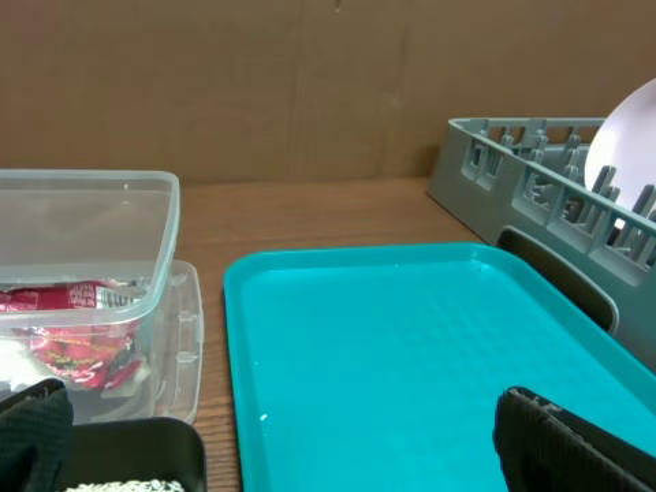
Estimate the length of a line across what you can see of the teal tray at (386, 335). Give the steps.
Physical size ≈ 30.6 cm
Edge pixels: (231, 371), (640, 363)
Size in the image = √((640 - 231)² + (371 - 363)²) = 409 px
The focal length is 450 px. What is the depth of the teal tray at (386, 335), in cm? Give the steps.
Distance from the camera = focal length · physical size / size in the image = 450 · 30.6 / 409 = 33.7 cm
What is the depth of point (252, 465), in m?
0.25
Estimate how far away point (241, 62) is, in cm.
54.0
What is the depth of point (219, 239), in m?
0.48
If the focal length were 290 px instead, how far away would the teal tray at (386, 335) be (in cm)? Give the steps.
Distance from the camera = focal length · physical size / size in the image = 290 · 30.6 / 409 = 21.7 cm
